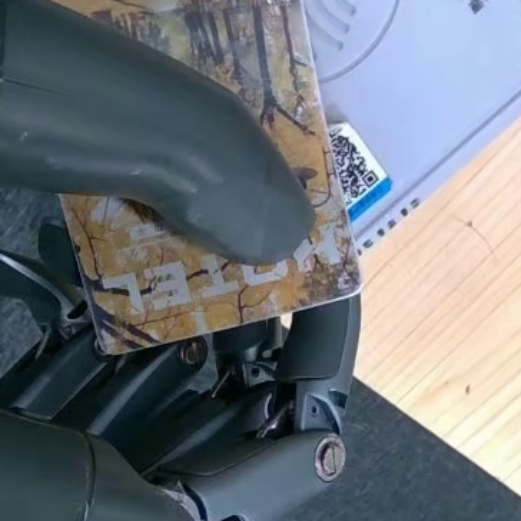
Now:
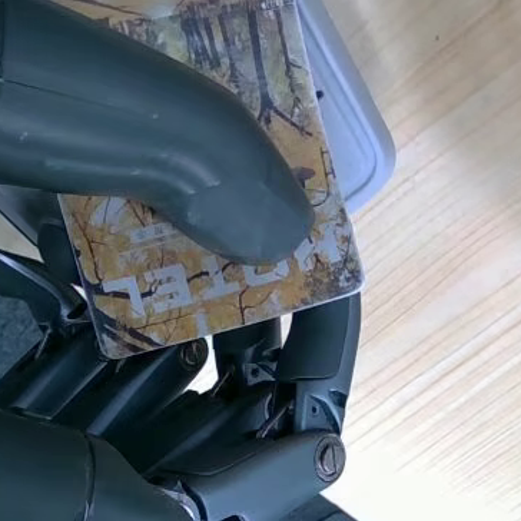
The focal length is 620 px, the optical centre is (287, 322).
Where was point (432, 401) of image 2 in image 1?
out of view
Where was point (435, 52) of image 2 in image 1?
out of view
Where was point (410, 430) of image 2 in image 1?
out of view
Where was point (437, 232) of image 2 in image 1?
out of view
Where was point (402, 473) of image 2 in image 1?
out of view
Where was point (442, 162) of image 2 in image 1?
out of view
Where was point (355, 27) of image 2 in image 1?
out of view
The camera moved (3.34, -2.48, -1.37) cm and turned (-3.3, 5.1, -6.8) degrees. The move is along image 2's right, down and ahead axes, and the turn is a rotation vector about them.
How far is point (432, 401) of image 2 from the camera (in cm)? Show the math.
Match in image 1: out of view, so can't triangulate
Estimated depth ≈ 25.1 cm
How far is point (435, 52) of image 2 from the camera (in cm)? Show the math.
Match in image 1: out of view, so can't triangulate
Estimated depth ≈ 17.2 cm
